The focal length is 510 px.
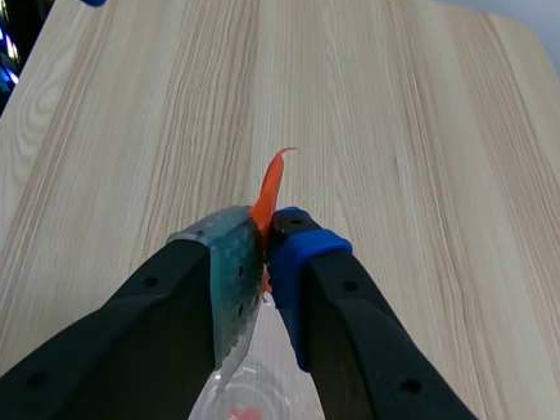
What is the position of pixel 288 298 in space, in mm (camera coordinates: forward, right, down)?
(108, 2, 19)

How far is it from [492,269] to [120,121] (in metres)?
0.343

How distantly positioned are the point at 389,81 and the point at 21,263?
0.393 meters

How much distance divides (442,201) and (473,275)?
0.253ft

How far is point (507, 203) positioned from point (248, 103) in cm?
26.6

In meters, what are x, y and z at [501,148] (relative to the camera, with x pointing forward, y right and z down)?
(0.513, 0.233, -0.065)

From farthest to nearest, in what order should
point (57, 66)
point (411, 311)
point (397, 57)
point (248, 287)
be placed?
point (397, 57)
point (57, 66)
point (411, 311)
point (248, 287)

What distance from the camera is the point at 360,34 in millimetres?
582

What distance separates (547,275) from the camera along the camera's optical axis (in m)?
0.429

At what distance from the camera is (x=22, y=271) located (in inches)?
13.59

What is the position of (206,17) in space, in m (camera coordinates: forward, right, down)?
(0.546, -0.079, -0.207)

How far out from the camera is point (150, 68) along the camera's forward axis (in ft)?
1.587

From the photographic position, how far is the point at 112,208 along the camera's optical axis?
1.267 ft

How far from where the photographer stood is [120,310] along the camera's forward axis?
80mm

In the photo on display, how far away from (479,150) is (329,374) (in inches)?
18.54

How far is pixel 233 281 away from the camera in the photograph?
0.365 feet

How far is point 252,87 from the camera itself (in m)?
0.494

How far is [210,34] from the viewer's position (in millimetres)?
531

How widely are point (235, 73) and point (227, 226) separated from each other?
415 millimetres

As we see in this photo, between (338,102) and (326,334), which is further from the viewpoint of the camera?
(338,102)

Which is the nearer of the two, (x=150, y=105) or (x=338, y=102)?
(x=150, y=105)

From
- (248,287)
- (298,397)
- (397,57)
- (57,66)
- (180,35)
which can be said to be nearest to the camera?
(248,287)

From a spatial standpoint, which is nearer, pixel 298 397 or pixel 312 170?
pixel 298 397
